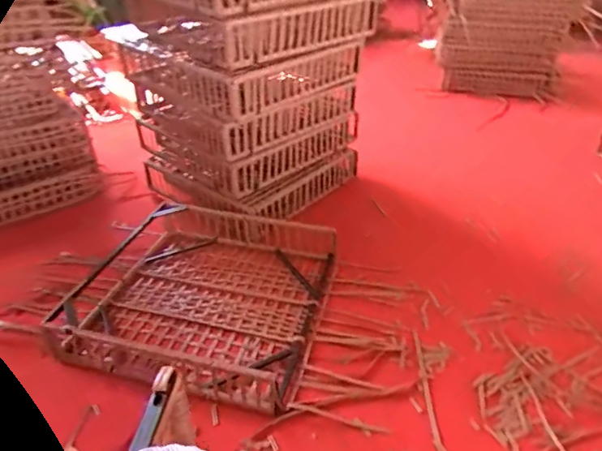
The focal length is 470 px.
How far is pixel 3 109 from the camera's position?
1944 millimetres

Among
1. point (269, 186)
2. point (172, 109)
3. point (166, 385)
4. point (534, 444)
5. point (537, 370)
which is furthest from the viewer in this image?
point (172, 109)

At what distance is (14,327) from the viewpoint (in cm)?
127.9

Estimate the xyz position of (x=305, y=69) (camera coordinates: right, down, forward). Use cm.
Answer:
(1.5, -53.1, 158.4)

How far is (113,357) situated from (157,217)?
556mm

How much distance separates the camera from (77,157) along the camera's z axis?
204.2cm

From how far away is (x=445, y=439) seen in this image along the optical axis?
1054mm

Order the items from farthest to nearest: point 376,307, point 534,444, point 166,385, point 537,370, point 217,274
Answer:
1. point 217,274
2. point 376,307
3. point 537,370
4. point 534,444
5. point 166,385

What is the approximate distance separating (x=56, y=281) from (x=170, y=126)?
74.7cm

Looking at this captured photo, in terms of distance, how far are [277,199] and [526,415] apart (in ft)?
3.411

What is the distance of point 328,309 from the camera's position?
1369 millimetres

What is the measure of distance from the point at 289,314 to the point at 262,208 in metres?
0.459

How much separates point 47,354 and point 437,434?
1.014m

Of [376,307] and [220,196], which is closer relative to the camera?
[376,307]

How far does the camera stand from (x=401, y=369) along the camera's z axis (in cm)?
119.3

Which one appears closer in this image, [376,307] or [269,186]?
[376,307]

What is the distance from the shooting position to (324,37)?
154.6 cm

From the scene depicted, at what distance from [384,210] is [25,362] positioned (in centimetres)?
134.5

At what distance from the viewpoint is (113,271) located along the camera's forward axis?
155.2 cm

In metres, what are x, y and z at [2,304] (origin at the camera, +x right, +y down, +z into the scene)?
(-0.869, 0.231, 1.358)

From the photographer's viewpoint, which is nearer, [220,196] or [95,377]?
[95,377]

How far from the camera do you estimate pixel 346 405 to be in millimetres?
1113

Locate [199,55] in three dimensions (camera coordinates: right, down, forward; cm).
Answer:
(-32.2, -53.8, 147.5)
